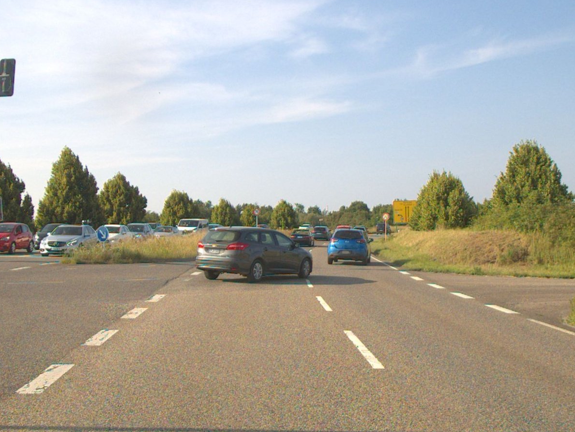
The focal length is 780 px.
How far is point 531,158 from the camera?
48.0 m

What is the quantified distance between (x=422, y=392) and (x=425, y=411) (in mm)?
808

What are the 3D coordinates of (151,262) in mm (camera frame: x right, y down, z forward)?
(-5419, 1760, 30879)

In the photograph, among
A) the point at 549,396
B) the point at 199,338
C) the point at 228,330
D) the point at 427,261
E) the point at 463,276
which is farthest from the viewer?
the point at 427,261

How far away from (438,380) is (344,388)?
1.11 meters

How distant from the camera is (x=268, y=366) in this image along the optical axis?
8.68m

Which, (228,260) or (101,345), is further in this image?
(228,260)

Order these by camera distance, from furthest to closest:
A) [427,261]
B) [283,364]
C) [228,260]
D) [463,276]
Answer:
[427,261] → [463,276] → [228,260] → [283,364]

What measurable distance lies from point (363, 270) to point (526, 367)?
2003cm

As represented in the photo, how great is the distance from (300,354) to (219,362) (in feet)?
4.17

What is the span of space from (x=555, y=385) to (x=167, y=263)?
24740 millimetres

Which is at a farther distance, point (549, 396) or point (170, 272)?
point (170, 272)

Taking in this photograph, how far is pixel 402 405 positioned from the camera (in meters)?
6.97

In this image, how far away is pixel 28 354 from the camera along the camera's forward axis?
919cm

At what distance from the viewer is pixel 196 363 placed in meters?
8.86

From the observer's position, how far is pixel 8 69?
30.0 m

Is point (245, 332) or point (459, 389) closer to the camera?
point (459, 389)

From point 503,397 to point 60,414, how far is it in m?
4.07

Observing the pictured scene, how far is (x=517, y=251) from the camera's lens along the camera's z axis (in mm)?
32796

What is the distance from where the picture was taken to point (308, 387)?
25.1ft

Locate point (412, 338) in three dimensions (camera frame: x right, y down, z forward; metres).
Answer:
(1.78, 1.67, 11.20)

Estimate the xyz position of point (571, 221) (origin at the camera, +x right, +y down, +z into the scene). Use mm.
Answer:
(11996, 236, 33536)

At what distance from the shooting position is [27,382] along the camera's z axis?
7606mm
